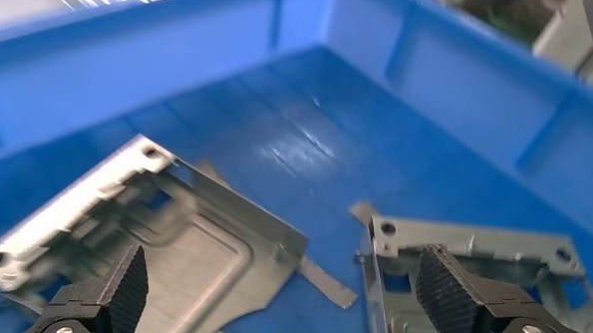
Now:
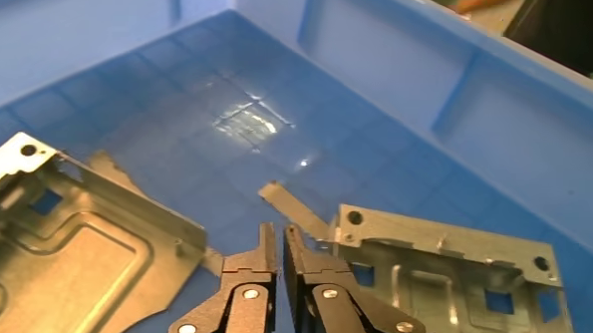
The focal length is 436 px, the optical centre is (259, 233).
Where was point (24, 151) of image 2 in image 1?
[146, 152]
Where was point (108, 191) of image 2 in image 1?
[214, 196]
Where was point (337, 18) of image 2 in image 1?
[427, 56]
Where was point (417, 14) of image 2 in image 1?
[509, 56]
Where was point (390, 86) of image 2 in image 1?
[474, 122]
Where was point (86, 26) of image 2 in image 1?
[198, 49]
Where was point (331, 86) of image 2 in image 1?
[415, 118]
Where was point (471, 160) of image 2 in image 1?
[553, 197]
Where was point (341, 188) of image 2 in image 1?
[425, 213]
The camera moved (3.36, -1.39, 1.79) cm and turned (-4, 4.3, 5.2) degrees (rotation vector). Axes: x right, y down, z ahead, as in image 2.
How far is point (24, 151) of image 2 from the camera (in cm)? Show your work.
Same point in image 1: (146, 152)
Lens distortion: small
Corrected for the turn = (146, 152) rotated by (4, -4.3, -5.2) degrees = (100, 130)
Parallax in x = 100 - 24 = 76 px
Pixels from centre = 100 - 259 = -159 px
Depth = (focal length * move right - pixels from centre * move ahead) / parallax = (436 * 3.36 - (-159) * 1.79) / 76 = (1464.96 - (-284.61)) / 76 = 1749.57 / 76 = 23.0 cm
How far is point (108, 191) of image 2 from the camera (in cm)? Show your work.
Same point in image 1: (214, 196)
Lens distortion: small
Corrected for the turn = (214, 196) rotated by (4, -4.3, -5.2) degrees = (175, 170)
Parallax in x = 175 - 108 = 67 px
Pixels from centre = 175 - 259 = -84 px
Depth = (focal length * move right - pixels from centre * move ahead) / parallax = (436 * 3.36 - (-84) * 1.79) / 67 = (1464.96 - (-150.36)) / 67 = 1615.32 / 67 = 24.1 cm
